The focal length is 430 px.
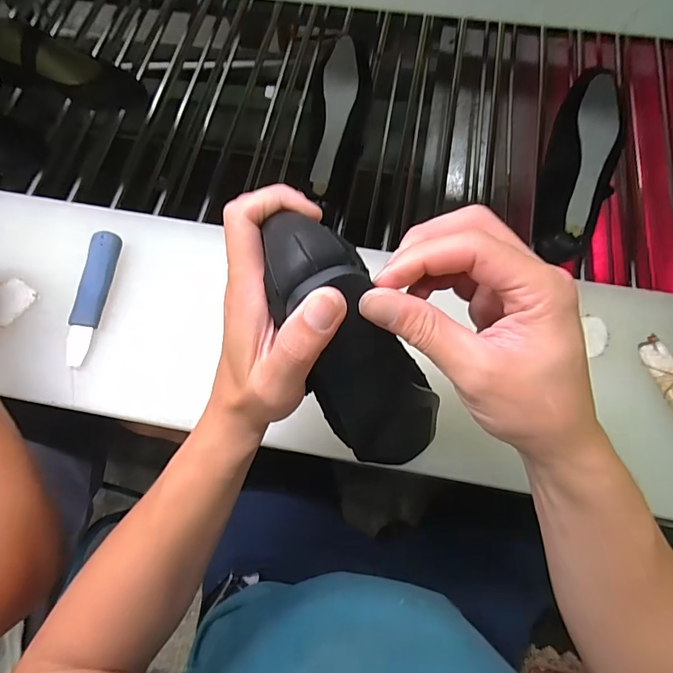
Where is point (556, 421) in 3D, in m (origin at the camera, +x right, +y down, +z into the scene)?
(0.105, 0.041, 0.204)

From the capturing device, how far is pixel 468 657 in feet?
0.956

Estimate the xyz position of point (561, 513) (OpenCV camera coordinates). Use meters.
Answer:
(0.130, 0.102, 0.246)

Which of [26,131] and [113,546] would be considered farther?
[26,131]

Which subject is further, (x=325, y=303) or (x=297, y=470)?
(x=297, y=470)

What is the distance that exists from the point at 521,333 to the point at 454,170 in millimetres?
792

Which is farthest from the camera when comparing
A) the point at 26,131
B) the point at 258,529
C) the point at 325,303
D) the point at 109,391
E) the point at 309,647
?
the point at 26,131

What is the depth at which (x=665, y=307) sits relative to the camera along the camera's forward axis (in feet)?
1.504

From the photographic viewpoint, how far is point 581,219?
0.529 metres

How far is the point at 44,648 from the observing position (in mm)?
287

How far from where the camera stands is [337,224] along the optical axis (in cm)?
58.2

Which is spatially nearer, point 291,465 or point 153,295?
point 153,295

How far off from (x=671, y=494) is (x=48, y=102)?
0.949 m

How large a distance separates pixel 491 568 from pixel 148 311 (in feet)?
1.908

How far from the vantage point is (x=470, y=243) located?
207 mm

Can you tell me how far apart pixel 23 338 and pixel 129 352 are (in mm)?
108

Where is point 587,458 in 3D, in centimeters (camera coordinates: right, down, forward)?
(12.9, 6.3, 21.8)

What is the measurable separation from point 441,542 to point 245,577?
301 millimetres

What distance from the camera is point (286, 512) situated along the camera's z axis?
1.756 ft

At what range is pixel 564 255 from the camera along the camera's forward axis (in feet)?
1.737

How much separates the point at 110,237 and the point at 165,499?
1.098 feet

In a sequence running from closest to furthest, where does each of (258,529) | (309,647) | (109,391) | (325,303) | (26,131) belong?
(325,303)
(309,647)
(109,391)
(258,529)
(26,131)

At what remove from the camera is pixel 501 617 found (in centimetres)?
58.2
